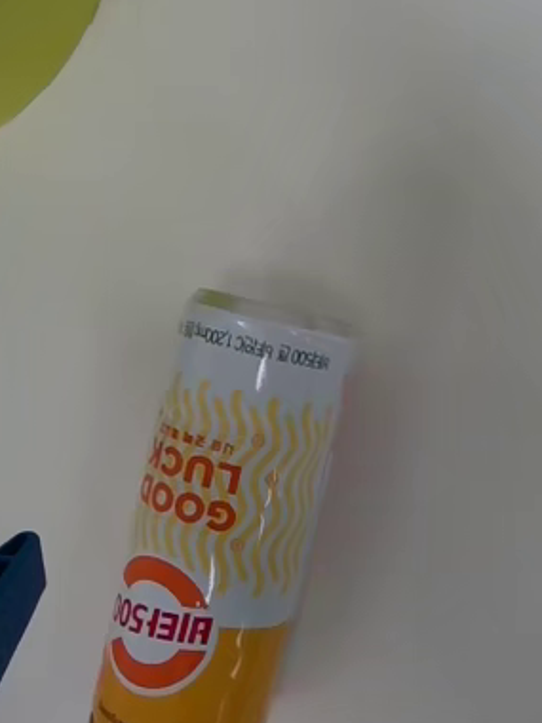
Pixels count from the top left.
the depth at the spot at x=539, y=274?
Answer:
22.0 cm
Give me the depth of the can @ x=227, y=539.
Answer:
20.3 cm
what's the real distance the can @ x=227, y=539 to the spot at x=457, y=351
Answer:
8.9 cm
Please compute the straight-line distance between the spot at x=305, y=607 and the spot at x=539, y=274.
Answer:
12.8 cm
